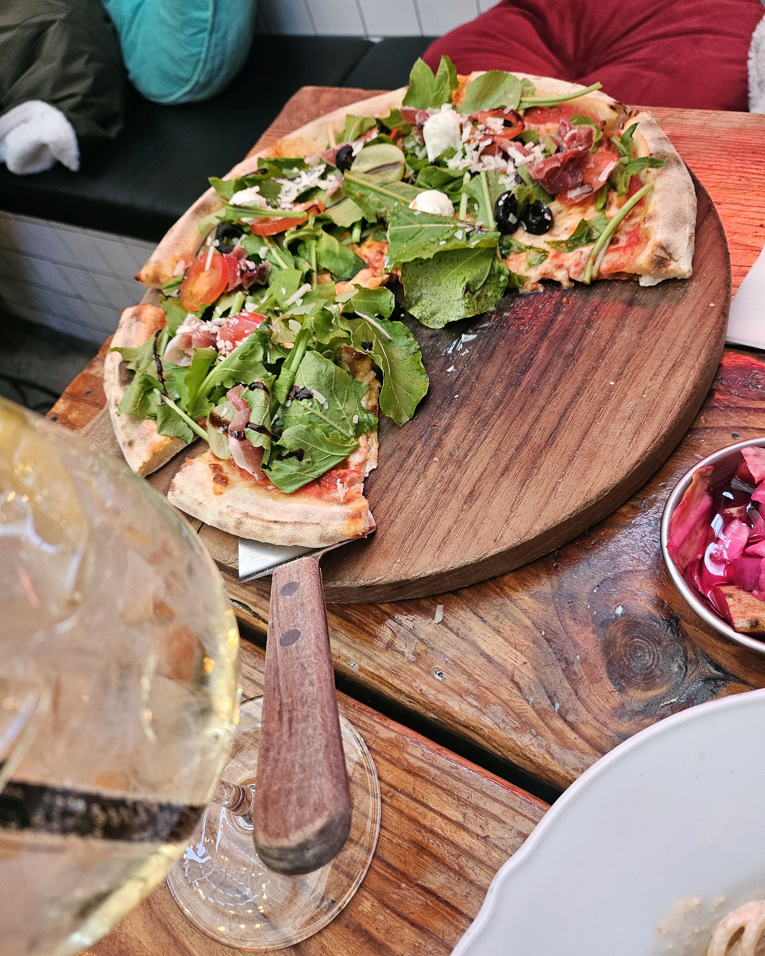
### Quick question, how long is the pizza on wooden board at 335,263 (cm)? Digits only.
32.0

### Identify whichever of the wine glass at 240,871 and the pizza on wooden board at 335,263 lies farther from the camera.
pizza on wooden board

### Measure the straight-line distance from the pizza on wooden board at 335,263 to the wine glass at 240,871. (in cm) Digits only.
32.0

